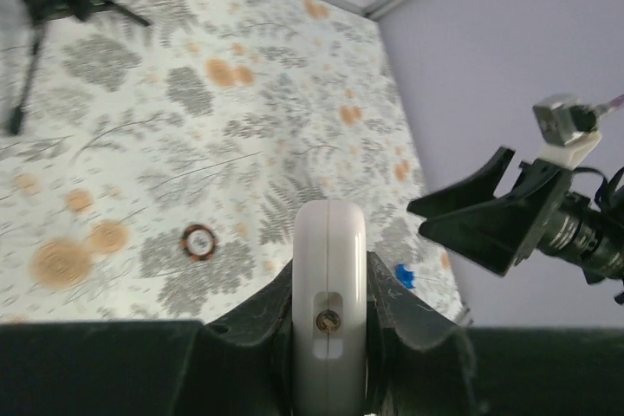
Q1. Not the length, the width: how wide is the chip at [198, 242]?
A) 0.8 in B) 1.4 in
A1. B)

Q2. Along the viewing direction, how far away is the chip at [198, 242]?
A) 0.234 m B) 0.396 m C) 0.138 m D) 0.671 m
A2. B)

